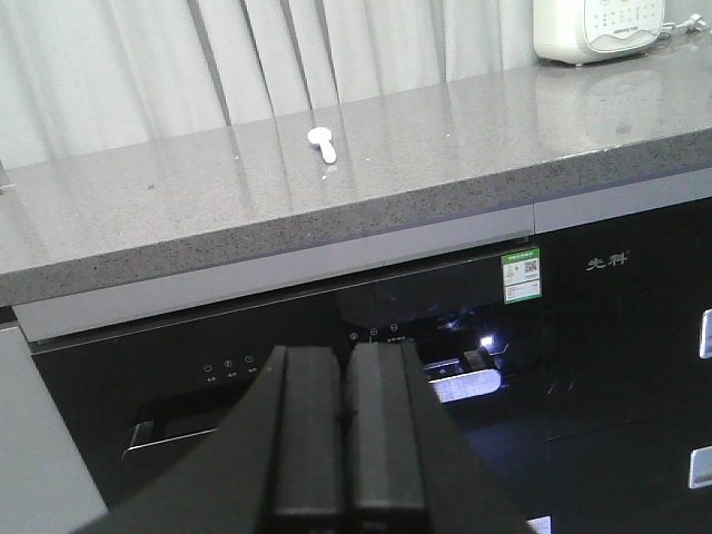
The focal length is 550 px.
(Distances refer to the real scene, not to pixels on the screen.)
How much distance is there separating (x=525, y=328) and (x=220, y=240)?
0.39m

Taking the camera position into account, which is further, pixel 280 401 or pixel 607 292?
pixel 607 292

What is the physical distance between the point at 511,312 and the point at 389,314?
152 mm

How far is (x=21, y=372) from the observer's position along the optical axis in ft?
2.09

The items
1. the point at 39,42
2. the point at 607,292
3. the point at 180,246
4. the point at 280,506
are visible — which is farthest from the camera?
the point at 39,42

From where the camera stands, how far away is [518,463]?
0.78 metres

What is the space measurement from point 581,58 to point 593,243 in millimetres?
533

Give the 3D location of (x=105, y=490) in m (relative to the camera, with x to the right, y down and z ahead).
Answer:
(-0.305, 0.314, 0.709)

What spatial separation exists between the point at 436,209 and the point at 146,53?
0.82 metres

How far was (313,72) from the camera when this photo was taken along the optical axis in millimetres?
1170

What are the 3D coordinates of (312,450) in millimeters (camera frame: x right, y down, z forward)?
(-5, 32, 86)

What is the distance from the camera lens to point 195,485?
0.07 meters

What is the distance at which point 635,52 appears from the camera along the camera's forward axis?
3.398ft

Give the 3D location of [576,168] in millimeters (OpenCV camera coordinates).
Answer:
(257, -84, 611)

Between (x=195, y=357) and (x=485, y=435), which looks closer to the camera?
(x=195, y=357)

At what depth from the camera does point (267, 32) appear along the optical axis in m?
1.13

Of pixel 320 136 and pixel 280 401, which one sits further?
pixel 320 136

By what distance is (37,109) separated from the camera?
3.811 feet

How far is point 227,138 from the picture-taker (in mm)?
1075

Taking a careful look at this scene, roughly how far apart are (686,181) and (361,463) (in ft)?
2.27

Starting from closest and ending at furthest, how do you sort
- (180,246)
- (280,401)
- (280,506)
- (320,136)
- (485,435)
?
(280,506)
(280,401)
(180,246)
(485,435)
(320,136)

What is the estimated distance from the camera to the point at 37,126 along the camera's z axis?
1.18m

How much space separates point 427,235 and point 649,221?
0.875 ft
